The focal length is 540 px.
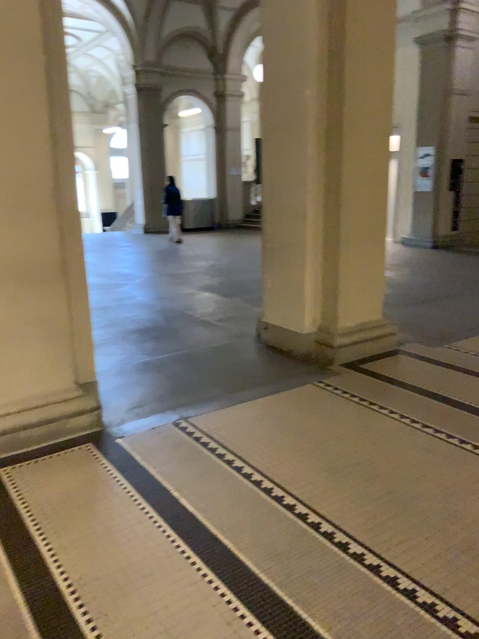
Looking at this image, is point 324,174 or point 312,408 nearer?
point 312,408

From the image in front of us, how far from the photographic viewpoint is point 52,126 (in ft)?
9.31

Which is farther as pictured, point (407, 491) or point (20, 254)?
point (20, 254)

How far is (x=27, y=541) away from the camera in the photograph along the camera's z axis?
2.17 m

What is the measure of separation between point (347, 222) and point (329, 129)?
708mm

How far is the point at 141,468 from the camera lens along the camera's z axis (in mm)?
2711

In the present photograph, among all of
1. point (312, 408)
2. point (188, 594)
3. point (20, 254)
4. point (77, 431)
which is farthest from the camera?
point (312, 408)

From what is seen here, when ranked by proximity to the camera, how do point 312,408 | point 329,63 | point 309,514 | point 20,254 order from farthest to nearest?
point 329,63
point 312,408
point 20,254
point 309,514

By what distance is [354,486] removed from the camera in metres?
2.52

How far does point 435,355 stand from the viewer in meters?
4.35

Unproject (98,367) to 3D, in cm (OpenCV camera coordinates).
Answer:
(-112, 39, 429)

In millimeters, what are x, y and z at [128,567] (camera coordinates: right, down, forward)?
(-413, 920, 2012)

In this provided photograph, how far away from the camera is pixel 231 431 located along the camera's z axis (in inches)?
123

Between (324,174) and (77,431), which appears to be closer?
(77,431)

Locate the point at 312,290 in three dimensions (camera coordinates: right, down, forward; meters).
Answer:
(0.59, -0.24, 4.39)

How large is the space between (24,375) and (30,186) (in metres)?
1.01

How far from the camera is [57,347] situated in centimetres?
305

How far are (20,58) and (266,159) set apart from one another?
216 centimetres

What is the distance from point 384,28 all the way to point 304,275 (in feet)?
6.27

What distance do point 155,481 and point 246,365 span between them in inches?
71.2

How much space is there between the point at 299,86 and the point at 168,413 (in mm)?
2588

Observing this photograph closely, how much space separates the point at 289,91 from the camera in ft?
13.5

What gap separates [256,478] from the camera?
2597 mm
